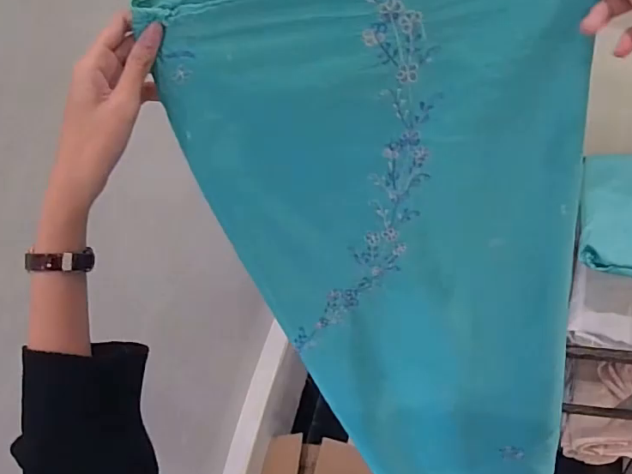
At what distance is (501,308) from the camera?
19.91 inches

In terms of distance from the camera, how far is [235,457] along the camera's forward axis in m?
1.36

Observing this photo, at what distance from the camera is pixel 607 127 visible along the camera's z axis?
999 mm

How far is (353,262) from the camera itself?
481 mm

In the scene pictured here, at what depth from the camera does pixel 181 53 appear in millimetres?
342

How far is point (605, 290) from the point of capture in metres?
0.93

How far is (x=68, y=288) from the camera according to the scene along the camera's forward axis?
0.32m

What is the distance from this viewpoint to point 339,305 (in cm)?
52.1

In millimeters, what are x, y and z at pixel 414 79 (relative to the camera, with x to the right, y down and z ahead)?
(58, -105, 335)

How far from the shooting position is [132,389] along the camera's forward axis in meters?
0.38
